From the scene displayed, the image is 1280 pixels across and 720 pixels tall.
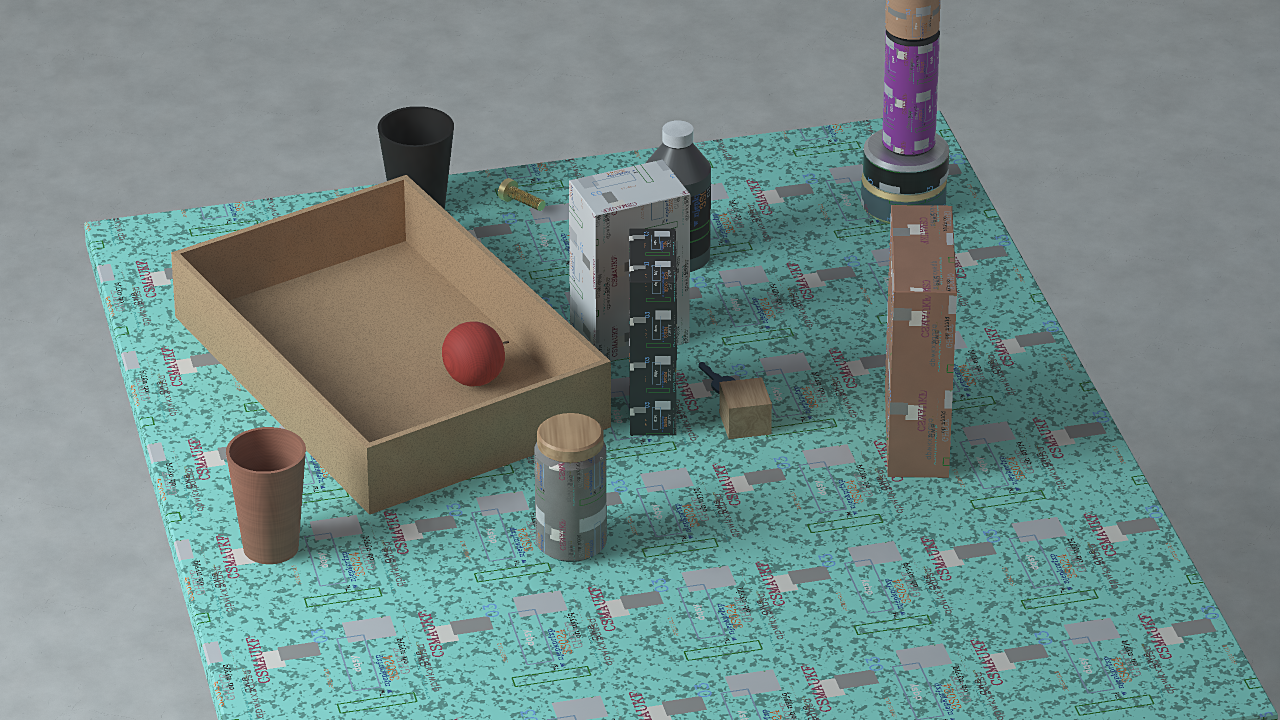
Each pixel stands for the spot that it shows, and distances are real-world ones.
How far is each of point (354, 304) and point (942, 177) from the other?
600 millimetres

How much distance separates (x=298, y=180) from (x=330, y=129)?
0.420 ft

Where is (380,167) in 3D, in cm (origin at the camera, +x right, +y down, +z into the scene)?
(-33.4, -24.8, 637.1)

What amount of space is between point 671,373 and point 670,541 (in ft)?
0.588

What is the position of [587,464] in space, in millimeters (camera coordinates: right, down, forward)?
(-47, 93, 4405)

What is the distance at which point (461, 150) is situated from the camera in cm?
640.4

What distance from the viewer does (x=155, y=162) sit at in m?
6.381

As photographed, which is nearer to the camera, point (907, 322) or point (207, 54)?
point (907, 322)

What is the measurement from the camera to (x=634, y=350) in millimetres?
4572

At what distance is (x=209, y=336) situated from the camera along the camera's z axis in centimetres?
472.9

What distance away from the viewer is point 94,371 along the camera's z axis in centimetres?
599.2

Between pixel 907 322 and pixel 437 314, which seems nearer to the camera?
pixel 907 322

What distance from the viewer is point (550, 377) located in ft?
15.423

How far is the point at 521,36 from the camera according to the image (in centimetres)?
664.0

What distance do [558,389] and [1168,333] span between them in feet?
5.410

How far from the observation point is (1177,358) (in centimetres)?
601.5

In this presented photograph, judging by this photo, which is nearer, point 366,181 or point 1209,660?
point 1209,660
